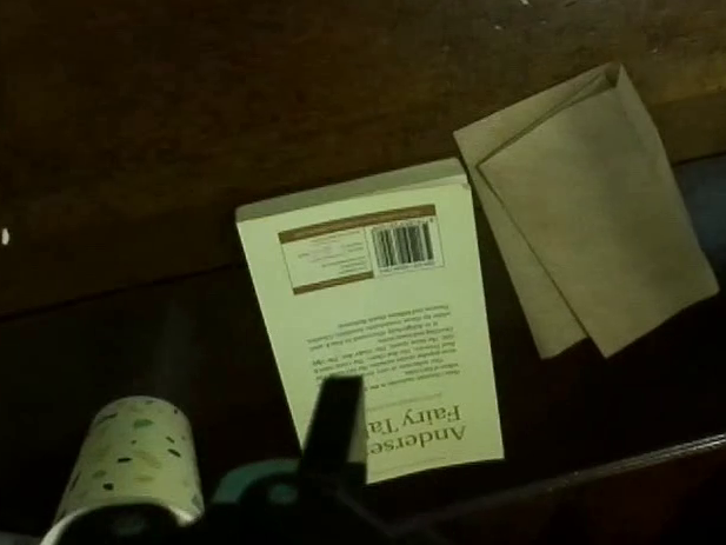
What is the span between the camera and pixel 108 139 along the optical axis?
18.53 inches

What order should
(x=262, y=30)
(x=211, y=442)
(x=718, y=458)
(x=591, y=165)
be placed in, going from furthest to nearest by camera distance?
(x=718, y=458)
(x=211, y=442)
(x=591, y=165)
(x=262, y=30)

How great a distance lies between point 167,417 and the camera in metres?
0.517

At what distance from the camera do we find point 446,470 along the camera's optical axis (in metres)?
0.583

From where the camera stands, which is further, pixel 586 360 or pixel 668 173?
pixel 586 360

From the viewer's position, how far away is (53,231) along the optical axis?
48.4 centimetres

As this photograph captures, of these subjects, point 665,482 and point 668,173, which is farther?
point 665,482

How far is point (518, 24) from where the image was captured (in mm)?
472

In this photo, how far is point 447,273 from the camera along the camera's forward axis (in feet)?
1.603

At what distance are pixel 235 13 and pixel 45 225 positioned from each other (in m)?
0.153

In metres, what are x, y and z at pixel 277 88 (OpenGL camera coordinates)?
(-0.045, 0.098, -0.471)

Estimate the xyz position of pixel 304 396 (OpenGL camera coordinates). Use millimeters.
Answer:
(-34, -74, -515)

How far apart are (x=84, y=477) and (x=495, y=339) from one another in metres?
0.255

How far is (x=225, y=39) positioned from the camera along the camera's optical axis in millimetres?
458

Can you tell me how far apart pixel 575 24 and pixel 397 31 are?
101mm

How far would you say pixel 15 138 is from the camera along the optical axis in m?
0.465

